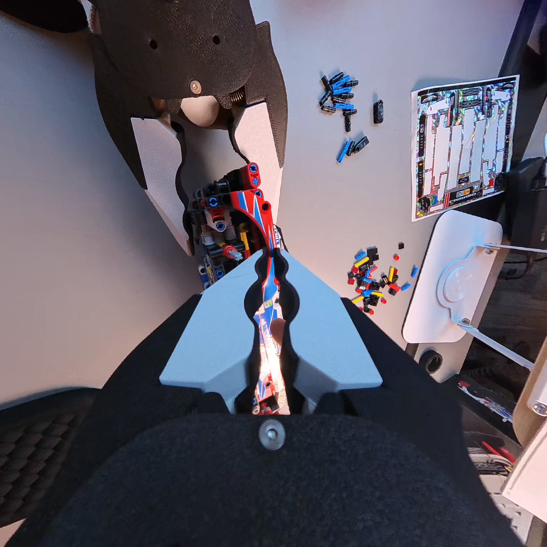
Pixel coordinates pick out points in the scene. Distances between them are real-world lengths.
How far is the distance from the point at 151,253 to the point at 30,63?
0.547ft

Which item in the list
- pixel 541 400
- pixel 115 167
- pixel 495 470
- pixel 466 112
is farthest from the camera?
pixel 495 470

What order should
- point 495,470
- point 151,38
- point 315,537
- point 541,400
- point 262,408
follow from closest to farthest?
1. point 315,537
2. point 151,38
3. point 262,408
4. point 541,400
5. point 495,470

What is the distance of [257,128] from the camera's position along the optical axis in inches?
5.72

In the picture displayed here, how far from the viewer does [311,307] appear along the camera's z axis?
3.53 inches

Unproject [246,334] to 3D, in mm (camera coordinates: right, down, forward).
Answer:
(-9, 21, 78)

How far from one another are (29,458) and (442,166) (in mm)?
600

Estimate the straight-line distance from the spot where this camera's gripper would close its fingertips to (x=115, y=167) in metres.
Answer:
0.178

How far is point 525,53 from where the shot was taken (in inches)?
12.74

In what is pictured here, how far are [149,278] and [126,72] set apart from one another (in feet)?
0.582

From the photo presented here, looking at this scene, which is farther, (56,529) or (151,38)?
(151,38)

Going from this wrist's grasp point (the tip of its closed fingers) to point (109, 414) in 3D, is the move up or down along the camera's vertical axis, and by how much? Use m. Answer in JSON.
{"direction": "down", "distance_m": 0.049}

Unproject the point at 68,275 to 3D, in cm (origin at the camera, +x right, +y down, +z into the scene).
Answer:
(-19.7, 0.2, 22.1)

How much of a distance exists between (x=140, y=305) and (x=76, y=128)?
16.9cm

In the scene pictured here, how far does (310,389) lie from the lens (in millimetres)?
71

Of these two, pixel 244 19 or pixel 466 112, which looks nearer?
pixel 244 19

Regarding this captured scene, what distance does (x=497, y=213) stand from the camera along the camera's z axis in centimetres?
39.0

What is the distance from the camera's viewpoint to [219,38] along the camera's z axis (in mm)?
115

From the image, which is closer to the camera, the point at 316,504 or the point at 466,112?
the point at 316,504

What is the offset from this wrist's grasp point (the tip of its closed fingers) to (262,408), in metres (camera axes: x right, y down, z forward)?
(-0.009, 0.124, 0.033)

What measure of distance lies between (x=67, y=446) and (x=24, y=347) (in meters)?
0.113

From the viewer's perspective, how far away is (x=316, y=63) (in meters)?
0.242

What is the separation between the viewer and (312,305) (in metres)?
0.091

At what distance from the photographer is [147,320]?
0.834ft

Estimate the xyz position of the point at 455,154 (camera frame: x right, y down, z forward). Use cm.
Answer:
(25.8, -16.9, 32.6)

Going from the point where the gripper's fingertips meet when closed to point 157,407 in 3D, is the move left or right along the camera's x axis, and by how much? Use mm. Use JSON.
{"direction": "left", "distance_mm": 29}

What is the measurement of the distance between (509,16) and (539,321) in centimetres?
258.8
